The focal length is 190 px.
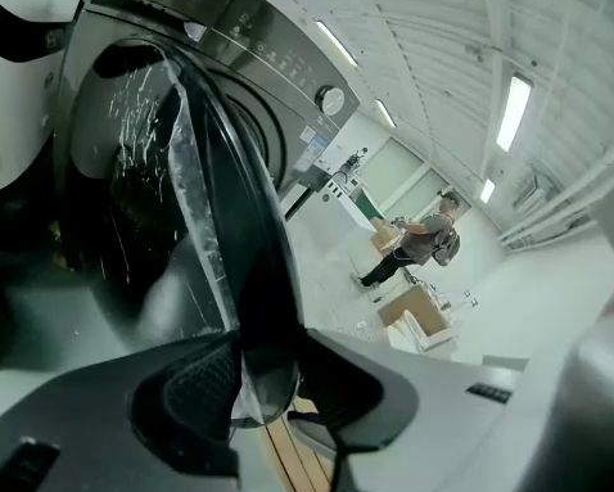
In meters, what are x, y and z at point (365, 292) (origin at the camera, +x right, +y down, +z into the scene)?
(0.851, 0.664, 2.781)

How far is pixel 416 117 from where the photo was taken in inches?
141.97

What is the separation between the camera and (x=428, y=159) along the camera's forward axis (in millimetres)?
4882

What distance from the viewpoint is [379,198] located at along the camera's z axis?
18.597ft

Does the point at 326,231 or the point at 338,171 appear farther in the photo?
the point at 338,171

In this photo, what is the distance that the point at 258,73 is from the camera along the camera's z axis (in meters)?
0.267

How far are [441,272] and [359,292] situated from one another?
2976 mm

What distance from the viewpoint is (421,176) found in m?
5.045

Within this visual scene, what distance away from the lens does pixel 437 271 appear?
14.207 ft

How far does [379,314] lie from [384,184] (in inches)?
166.07

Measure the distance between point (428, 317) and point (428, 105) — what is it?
141.88 inches

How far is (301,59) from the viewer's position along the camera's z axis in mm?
280

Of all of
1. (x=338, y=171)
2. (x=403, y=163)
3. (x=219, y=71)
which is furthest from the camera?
(x=338, y=171)

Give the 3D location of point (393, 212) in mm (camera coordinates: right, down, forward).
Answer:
(2536, -944, 5508)

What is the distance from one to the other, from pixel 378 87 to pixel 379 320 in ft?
15.525

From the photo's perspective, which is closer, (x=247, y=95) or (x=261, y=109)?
(x=247, y=95)

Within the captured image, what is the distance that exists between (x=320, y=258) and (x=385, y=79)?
384.3cm

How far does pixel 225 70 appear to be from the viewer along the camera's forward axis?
0.234 metres

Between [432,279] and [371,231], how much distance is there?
287.7 centimetres

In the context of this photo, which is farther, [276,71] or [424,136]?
[424,136]

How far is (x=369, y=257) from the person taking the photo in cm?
393.9

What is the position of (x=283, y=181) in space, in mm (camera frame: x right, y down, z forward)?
(-63, -180, 520)

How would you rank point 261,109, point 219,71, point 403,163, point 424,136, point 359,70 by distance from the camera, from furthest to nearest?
point 403,163
point 424,136
point 359,70
point 261,109
point 219,71
